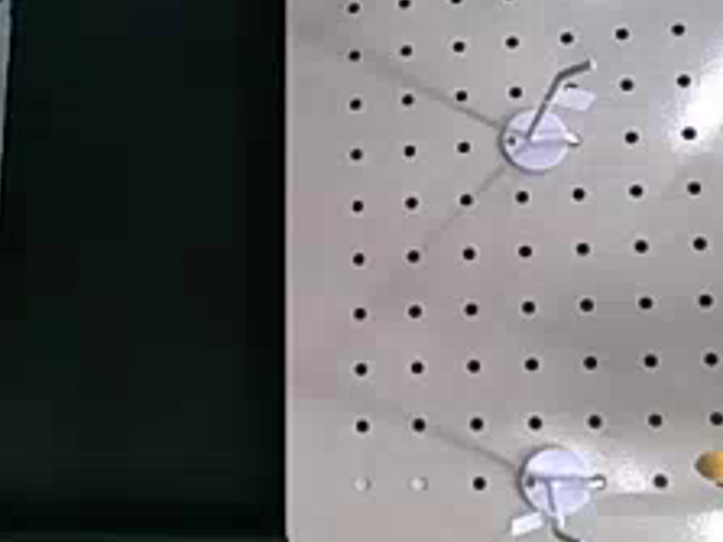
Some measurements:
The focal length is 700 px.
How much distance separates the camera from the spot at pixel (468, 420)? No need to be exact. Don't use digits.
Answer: three hundred fifty-three millimetres
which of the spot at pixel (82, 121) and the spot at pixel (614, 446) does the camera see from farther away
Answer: the spot at pixel (82, 121)
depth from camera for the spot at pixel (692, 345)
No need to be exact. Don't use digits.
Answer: three hundred forty-six millimetres
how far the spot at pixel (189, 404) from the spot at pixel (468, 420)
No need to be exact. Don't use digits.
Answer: one hundred fifty-five millimetres
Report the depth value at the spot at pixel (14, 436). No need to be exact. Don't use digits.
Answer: four hundred one millimetres
